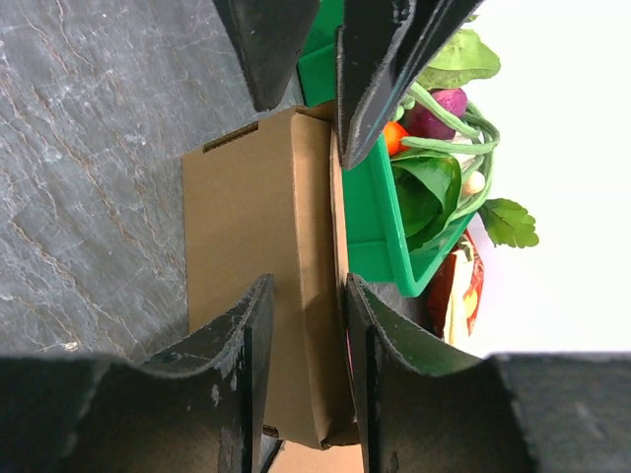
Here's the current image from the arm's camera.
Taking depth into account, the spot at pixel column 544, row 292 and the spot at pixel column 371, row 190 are 470 millimetres apart.
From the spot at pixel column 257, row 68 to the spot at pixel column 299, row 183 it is 57 millimetres.
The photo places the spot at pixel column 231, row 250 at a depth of 171 millimetres.
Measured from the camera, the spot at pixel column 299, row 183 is 147 millimetres away.
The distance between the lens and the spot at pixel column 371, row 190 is 290 millimetres.
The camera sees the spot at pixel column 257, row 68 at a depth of 163 millimetres.
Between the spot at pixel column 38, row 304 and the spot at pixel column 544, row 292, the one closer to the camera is the spot at pixel column 38, row 304.
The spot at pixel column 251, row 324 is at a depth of 101 millimetres.
